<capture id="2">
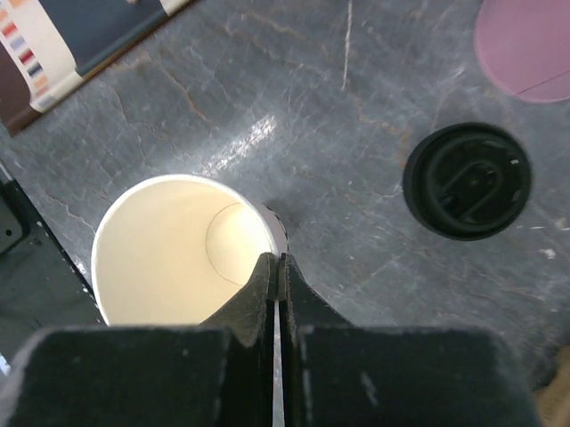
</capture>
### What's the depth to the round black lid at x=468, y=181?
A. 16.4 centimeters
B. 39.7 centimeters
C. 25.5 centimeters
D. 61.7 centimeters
C

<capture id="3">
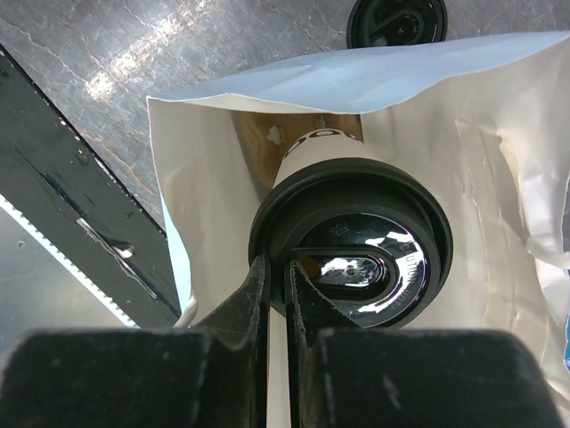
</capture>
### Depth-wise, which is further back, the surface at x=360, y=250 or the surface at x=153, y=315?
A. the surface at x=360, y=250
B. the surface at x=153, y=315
B

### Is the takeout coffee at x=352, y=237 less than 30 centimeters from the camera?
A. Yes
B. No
A

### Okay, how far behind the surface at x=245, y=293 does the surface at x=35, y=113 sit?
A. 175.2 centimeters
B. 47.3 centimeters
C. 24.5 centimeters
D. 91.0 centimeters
C

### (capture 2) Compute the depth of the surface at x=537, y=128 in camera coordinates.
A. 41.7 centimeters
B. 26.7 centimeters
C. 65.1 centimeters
B

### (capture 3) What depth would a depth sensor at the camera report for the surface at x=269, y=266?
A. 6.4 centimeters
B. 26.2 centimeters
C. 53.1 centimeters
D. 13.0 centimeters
D

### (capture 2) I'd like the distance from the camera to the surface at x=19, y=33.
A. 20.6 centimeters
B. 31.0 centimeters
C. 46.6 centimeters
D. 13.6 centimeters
B

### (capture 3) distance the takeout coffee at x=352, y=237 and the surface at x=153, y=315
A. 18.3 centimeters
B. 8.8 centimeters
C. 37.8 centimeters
C

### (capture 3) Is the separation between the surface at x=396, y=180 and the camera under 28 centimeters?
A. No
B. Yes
B

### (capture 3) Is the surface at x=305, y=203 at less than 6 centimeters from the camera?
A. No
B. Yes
A

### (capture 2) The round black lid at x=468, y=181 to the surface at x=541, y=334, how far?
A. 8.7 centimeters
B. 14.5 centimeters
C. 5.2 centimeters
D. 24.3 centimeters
B

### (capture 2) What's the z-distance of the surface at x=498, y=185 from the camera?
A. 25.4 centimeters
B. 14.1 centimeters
A

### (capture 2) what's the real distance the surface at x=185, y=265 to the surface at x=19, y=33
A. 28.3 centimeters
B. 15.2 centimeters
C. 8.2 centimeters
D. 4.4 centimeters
A

